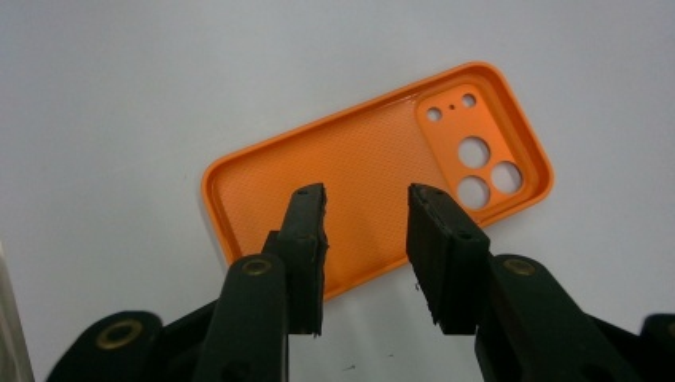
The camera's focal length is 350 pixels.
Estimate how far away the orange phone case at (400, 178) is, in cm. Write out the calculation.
Physical size ≈ 15.7 cm
Edges: (223, 247), (529, 129)
Size in pixels = √((529 - 223)² + (247 - 129)²) = 328 px
Distance from the camera = focal length · physical size / size in pixels = 350 · 15.7 / 328 = 16.8 cm
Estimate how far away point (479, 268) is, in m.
0.075
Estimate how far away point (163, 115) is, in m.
0.166
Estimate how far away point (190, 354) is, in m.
0.063
